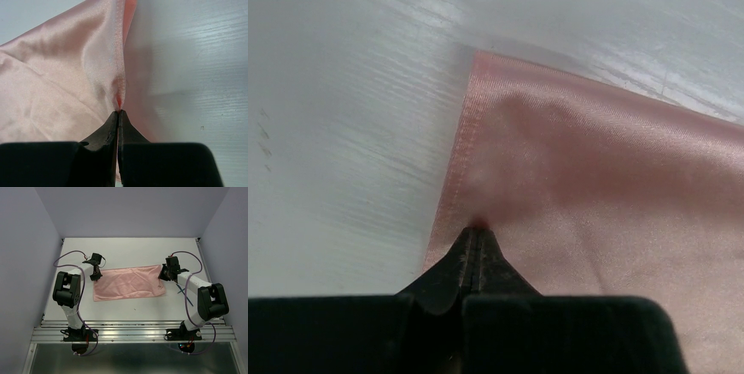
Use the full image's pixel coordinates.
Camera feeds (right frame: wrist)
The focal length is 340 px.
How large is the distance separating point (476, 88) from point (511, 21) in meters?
0.025

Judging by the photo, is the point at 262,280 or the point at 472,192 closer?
the point at 472,192

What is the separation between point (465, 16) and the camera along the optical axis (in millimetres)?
115

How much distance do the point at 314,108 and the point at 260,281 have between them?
95 millimetres

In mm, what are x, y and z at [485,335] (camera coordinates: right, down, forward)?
(-1, 14, 31)

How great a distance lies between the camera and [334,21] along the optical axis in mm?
116

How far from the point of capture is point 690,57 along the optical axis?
0.120 m

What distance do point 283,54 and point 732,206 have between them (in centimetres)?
18.3

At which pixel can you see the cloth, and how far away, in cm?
[601,185], 13.3 cm

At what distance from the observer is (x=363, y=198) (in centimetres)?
14.2

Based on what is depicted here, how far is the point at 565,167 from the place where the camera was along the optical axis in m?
0.130

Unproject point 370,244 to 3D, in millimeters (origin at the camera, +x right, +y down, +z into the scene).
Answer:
(-58, 26, 151)

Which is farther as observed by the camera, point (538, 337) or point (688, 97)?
point (688, 97)

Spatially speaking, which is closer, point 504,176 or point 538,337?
point 538,337

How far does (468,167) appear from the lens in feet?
0.428

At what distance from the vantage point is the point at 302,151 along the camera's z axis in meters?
0.134

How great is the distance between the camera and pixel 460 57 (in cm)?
12.1

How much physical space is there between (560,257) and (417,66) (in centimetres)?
9.8
